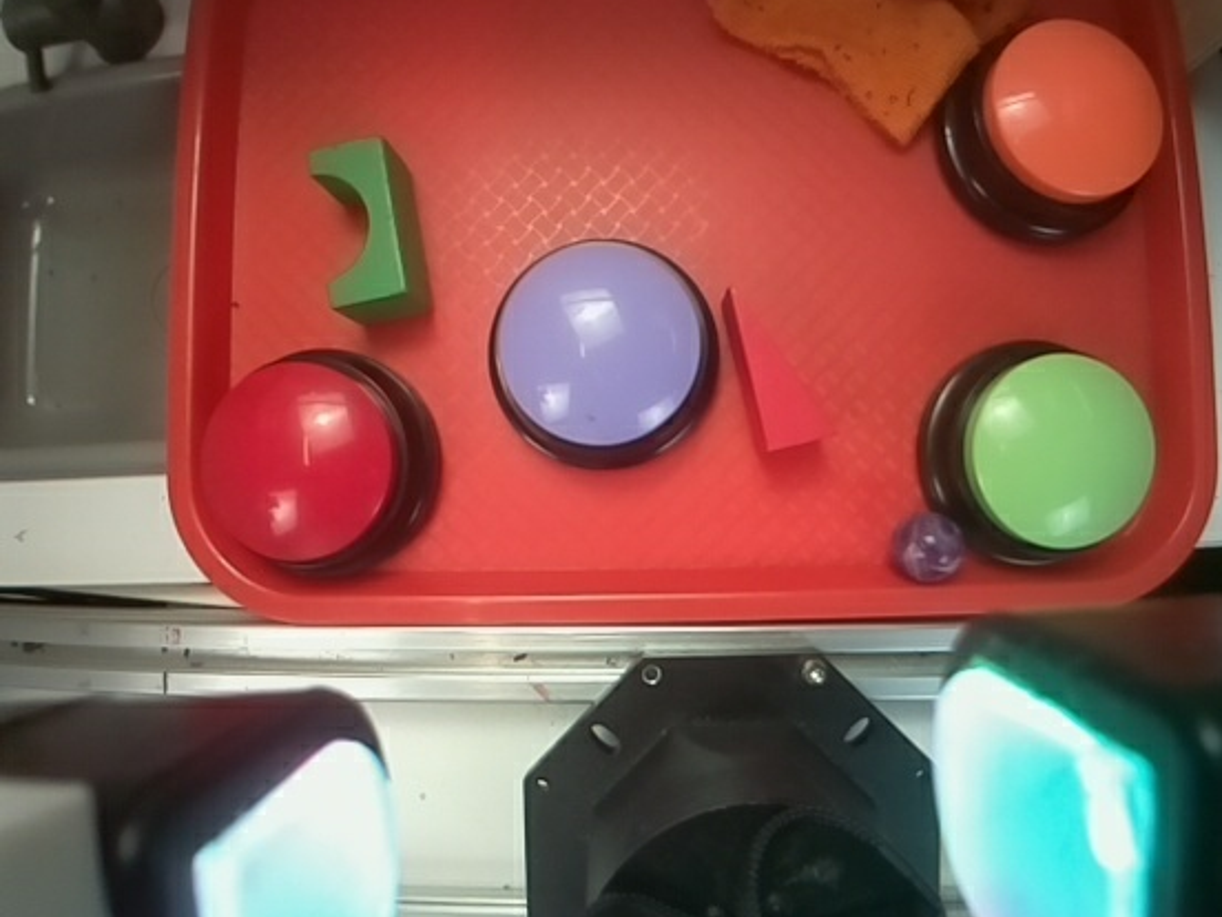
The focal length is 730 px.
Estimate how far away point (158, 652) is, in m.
0.28
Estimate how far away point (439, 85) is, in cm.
28.5
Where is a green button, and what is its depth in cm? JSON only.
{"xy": [1061, 448], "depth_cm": 24.9}
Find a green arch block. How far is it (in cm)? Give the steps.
Pixel: (375, 229)
Endpoints: (357, 142), (383, 320)
Size in the image = √((383 - 357)² + (320 - 142)²) = 180 px
Real size ≈ 6.5 cm
Distance from the camera = focal length · real size / size in the image = 730 · 6.5 / 180 = 26.4 cm
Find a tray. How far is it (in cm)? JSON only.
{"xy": [576, 87], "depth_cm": 28.6}
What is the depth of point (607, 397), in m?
0.25
